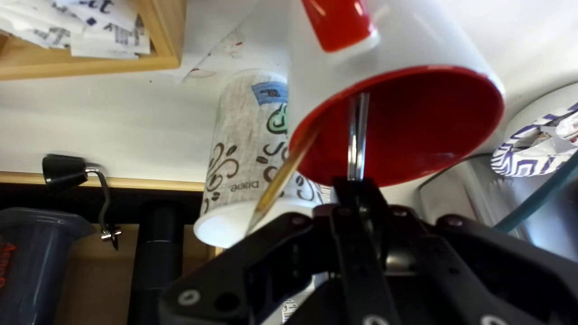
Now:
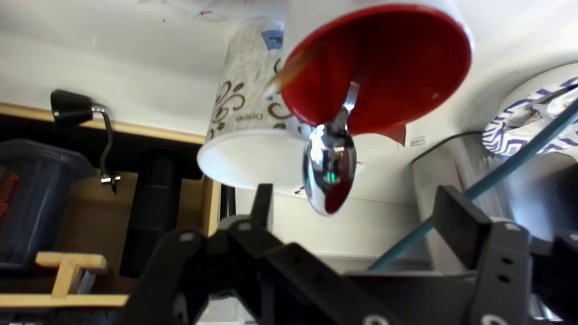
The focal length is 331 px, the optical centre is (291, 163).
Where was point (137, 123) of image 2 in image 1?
[133, 177]
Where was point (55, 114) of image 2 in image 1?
[47, 180]
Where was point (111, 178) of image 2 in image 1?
[111, 235]
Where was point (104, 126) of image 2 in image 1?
[99, 184]
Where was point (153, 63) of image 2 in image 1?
[144, 122]
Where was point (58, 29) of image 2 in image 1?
[43, 99]
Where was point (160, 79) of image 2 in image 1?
[153, 135]
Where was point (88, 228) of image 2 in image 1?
[91, 287]
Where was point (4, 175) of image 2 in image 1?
[0, 246]
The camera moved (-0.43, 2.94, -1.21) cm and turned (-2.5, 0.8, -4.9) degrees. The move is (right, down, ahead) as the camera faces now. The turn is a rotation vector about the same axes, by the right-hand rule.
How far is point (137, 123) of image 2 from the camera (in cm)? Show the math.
In image 1: (133, 177)
Lens distortion: small
With the camera's turn undone = (133, 177) rotated by (2.5, -0.8, 4.9) degrees = (127, 149)
Disparity in y = 149 - 123 = 26 px
Pixels from centre = 149 - 163 = -14 px
Depth = (focal length · move down - pixels from centre · move ahead) / disparity = (331 · 2.94 - (-14) · (-1.21)) / 26 = (973.14 - 16.94) / 26 = 956.2 / 26 = 36.8 cm
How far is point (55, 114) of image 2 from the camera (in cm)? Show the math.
In image 1: (47, 180)
Lens distortion: small
With the camera's turn undone = (47, 180) rotated by (2.5, -0.8, 4.9) degrees = (40, 144)
Disparity in y = 144 - 114 = 30 px
Pixels from centre = 144 - 163 = -19 px
Depth = (focal length · move down - pixels from centre · move ahead) / disparity = (331 · 2.94 - (-19) · (-1.21)) / 30 = (973.14 - 22.99) / 30 = 950.15 / 30 = 31.7 cm
